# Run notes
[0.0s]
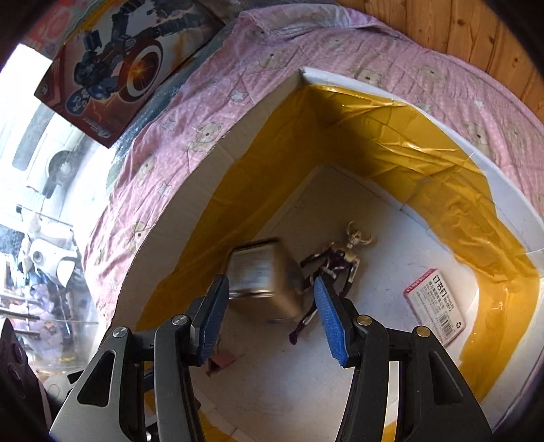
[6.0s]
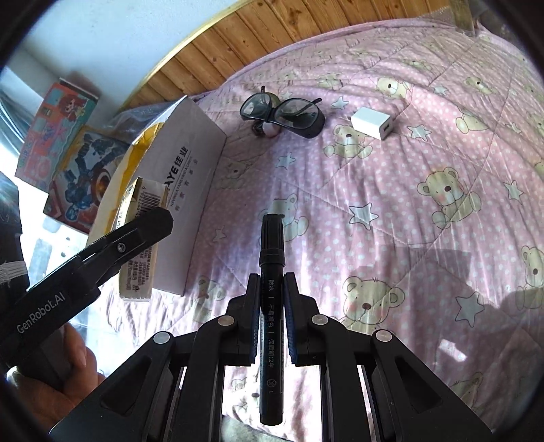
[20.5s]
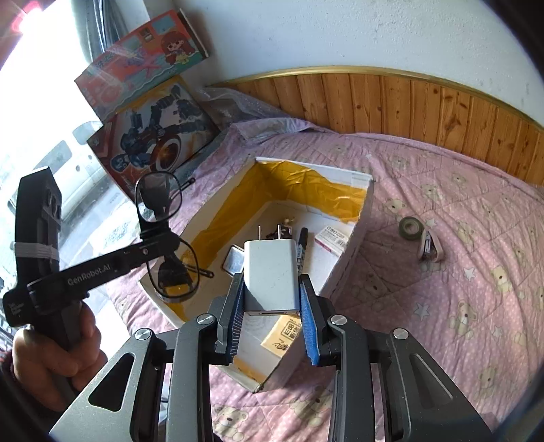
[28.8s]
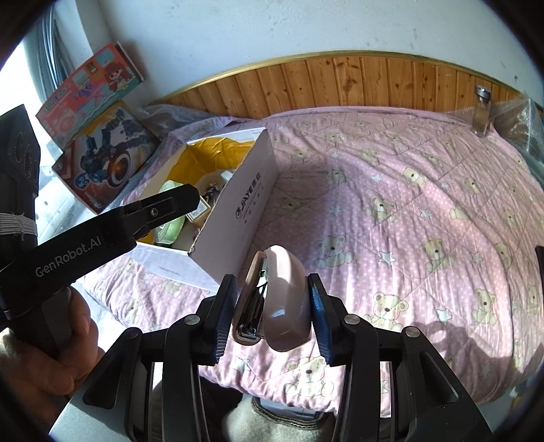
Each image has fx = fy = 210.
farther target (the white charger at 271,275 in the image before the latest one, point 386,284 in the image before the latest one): point 386,284 in the image before the latest one
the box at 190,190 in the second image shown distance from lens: 29.1 cm
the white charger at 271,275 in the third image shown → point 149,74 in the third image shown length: 86.5 cm
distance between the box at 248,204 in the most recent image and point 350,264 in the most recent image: 18.6 cm
